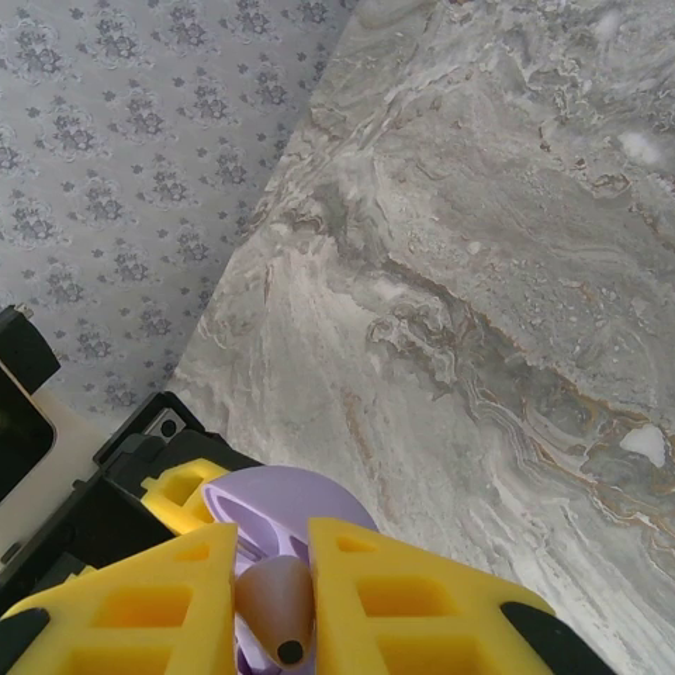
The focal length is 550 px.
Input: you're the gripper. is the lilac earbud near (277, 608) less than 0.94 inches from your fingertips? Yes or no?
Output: yes
